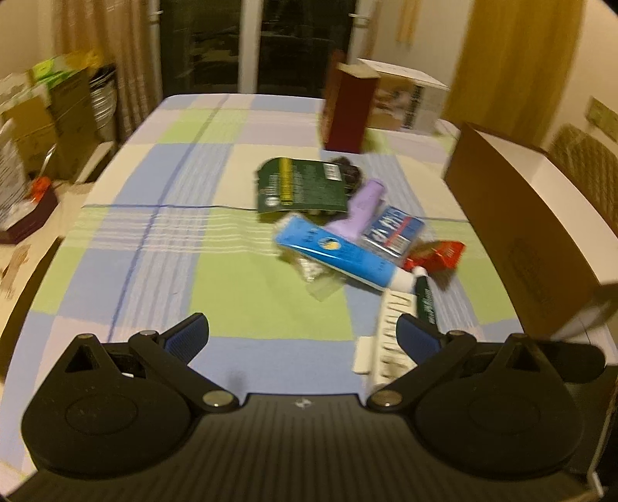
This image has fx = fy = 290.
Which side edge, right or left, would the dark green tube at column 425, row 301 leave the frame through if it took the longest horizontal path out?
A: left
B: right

A: left

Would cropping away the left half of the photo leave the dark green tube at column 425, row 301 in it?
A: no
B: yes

B: yes

